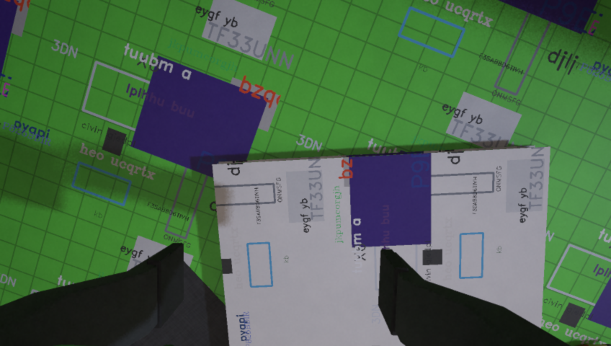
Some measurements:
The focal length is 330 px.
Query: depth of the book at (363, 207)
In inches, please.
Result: 8
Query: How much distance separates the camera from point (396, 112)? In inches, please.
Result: 9
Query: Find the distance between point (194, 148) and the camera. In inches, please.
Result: 9
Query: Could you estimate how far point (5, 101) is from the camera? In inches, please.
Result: 9
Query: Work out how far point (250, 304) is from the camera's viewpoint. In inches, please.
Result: 9
